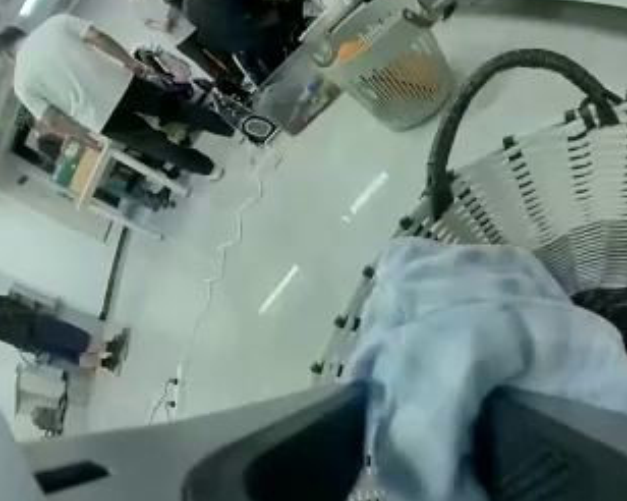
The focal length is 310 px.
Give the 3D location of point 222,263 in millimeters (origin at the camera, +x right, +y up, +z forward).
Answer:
(-434, -63, 1531)

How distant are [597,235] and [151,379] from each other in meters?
2.162

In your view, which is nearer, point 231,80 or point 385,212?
point 385,212

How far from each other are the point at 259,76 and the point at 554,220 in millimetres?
1664

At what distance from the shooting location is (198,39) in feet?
5.553

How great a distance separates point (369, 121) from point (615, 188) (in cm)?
100.7

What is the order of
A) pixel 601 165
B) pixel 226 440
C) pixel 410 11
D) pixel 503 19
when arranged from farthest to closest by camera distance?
1. pixel 503 19
2. pixel 410 11
3. pixel 601 165
4. pixel 226 440

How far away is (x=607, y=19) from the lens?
0.455 meters

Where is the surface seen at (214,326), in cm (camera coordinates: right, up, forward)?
(-42.8, -32.1, 135.2)

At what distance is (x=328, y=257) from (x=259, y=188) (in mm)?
768

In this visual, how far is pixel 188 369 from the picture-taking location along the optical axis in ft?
4.684

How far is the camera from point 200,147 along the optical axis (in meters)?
3.279

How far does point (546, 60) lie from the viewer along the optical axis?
11.7 cm

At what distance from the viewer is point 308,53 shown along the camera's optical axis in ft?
4.487

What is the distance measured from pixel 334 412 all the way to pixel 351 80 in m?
0.840

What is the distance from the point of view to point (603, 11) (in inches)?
18.49

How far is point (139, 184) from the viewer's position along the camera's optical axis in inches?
127.56

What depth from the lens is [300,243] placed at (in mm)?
1080

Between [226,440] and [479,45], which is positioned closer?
[226,440]

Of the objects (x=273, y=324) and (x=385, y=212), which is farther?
(x=273, y=324)

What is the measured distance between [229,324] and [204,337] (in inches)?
8.82

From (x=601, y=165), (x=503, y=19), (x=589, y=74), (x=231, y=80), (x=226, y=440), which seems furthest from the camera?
(x=231, y=80)

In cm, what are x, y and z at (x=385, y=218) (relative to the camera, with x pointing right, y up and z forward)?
(19.0, 8.5, 80.7)
